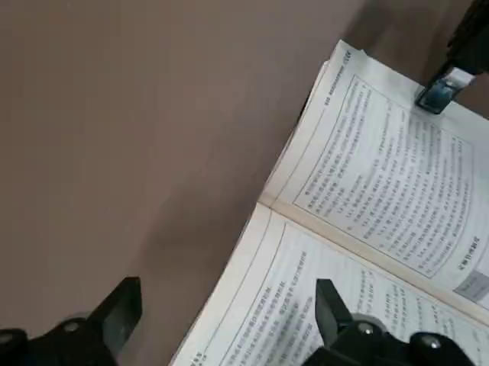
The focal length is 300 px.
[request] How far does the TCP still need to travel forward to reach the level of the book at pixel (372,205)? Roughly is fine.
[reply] Around 6 cm
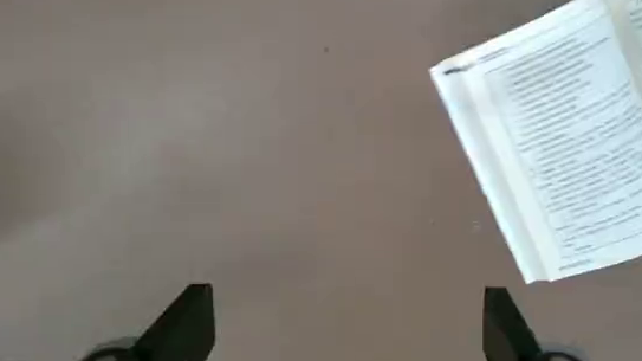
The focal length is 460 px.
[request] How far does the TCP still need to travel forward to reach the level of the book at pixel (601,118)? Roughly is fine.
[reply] Around 25 cm
